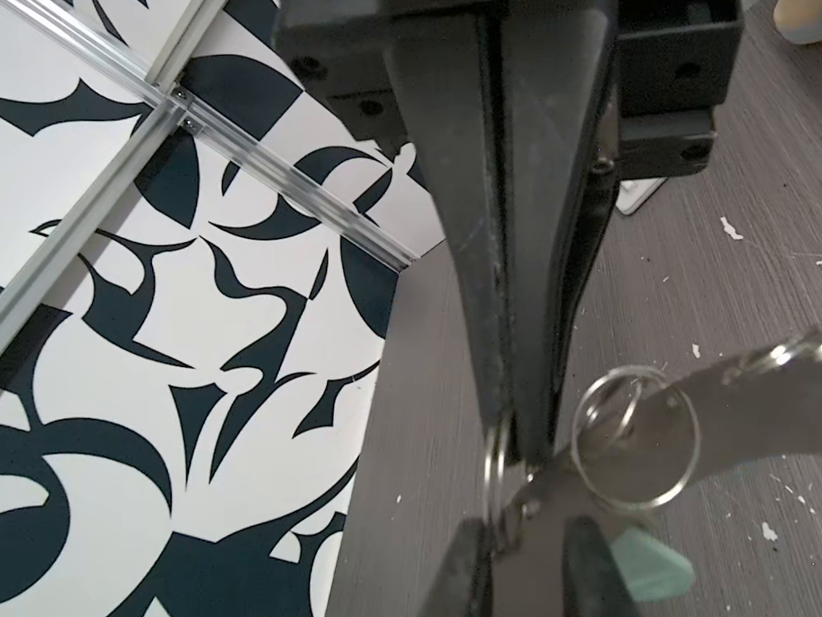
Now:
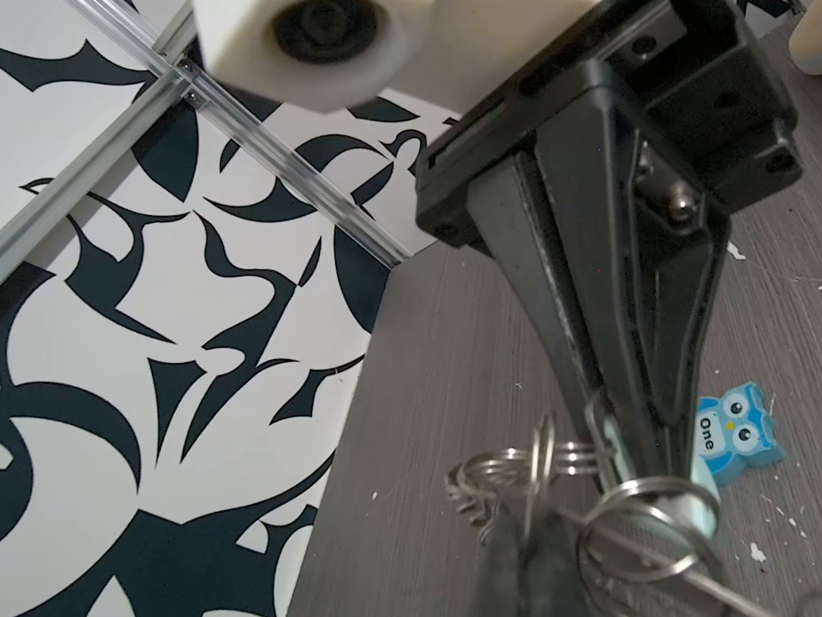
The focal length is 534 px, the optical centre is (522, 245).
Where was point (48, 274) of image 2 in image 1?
[65, 313]
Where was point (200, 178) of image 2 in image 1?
[204, 203]
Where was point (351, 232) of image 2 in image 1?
[356, 240]
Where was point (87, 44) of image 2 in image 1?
[81, 83]
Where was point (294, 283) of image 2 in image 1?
[305, 297]
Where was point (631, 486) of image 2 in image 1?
moved
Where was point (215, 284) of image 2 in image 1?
[227, 306]
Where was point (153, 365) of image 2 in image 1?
[175, 391]
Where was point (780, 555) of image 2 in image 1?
[791, 533]
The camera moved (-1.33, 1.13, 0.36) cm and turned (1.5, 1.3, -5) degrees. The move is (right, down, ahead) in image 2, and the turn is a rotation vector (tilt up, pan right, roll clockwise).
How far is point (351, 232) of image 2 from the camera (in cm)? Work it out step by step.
In image 1: (356, 240)
Lens distortion: small
Without the rotation = (356, 240) rotated by (-1.5, -1.3, 5) degrees = (343, 239)
Disparity in x = 343 − 351 = -8 px, too small to triangulate
Depth ≈ 93.2 cm
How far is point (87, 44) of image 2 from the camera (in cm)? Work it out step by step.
In image 1: (81, 83)
Lens distortion: small, but non-square pixels can throw off triangulation
Depth ≈ 69.1 cm
